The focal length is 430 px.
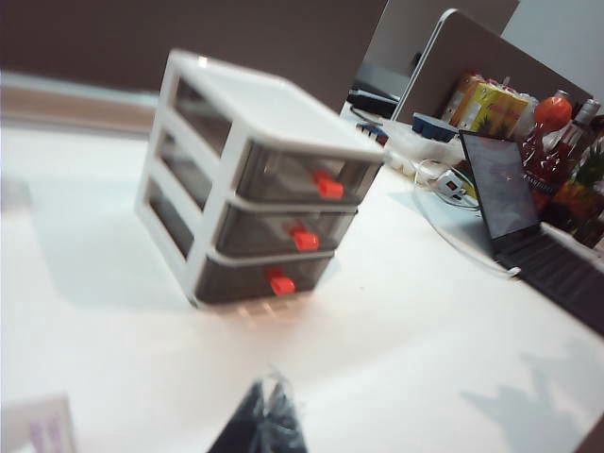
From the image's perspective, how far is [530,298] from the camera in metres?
0.631

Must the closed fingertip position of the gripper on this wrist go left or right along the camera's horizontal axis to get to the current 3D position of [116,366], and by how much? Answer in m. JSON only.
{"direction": "left", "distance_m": 0.112}

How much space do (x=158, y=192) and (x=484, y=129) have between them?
90.2 cm

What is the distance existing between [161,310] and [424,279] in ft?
1.113

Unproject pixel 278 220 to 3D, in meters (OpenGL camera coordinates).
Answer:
(-0.024, 0.006, -0.333)

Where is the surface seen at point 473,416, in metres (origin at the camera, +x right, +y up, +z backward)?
(0.138, -0.160, -0.365)

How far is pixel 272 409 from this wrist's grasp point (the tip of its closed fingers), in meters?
0.211

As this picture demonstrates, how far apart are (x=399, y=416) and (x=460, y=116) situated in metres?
0.965

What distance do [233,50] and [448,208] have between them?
50.1 centimetres

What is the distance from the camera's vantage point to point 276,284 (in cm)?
35.9

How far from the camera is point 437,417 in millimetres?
346

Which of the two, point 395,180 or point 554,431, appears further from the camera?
point 395,180

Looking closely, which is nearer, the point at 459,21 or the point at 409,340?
the point at 409,340

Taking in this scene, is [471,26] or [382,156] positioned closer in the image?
[382,156]

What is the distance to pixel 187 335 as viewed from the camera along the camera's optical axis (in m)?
0.314

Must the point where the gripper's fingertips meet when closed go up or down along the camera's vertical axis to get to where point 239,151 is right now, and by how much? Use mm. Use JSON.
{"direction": "up", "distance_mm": 90}

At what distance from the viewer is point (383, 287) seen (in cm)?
48.9

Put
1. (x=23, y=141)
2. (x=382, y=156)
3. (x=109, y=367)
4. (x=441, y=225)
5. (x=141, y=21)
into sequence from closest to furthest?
(x=109, y=367)
(x=382, y=156)
(x=23, y=141)
(x=141, y=21)
(x=441, y=225)

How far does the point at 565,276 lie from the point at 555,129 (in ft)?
1.166

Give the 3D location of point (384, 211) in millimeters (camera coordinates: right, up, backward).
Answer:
(122, 26, -699)

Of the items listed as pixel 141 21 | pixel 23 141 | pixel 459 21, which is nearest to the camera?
pixel 23 141

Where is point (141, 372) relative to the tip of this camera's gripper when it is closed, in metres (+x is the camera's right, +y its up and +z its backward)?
(-0.098, -0.054, -0.179)

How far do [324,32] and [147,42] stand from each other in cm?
33.8

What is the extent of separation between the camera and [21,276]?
0.987 ft

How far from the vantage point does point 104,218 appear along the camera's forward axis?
0.394 meters

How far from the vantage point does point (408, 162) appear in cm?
91.8

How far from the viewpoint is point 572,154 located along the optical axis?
3.079ft
